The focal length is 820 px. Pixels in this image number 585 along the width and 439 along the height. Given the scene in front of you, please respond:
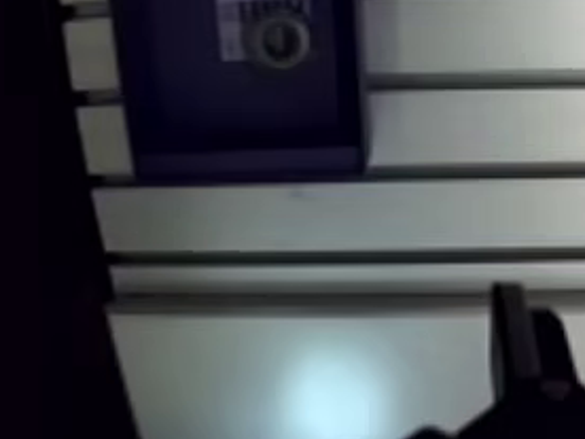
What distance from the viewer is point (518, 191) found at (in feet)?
1.395

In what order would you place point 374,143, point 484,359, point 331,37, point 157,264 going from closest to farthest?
point 331,37
point 374,143
point 484,359
point 157,264

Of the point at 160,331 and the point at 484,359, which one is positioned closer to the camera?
the point at 484,359

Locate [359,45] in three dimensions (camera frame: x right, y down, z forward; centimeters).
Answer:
(3.1, -8.3, 38.3)

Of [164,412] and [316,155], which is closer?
[316,155]

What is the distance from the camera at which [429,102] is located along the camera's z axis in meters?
0.416

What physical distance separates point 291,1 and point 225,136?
3.16 inches

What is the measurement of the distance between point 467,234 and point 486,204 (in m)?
0.020

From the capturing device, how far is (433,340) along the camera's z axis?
46.0 centimetres

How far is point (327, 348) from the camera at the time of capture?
47.5 cm

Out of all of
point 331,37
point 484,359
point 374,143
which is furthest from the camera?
point 484,359

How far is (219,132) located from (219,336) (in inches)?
4.95

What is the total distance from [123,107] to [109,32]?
50mm

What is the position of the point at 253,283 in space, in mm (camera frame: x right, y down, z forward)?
(-23, 37, 480)

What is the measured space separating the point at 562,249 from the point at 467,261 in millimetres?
55

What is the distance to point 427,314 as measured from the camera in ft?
1.491

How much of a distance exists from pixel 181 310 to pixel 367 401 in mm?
125

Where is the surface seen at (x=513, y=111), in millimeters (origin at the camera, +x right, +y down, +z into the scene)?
(114, -56, 409)

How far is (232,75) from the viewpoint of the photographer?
16.65 inches

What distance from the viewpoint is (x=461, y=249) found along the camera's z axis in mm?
454

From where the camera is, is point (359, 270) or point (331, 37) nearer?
point (331, 37)

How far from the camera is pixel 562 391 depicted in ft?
0.383

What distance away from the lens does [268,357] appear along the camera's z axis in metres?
0.485
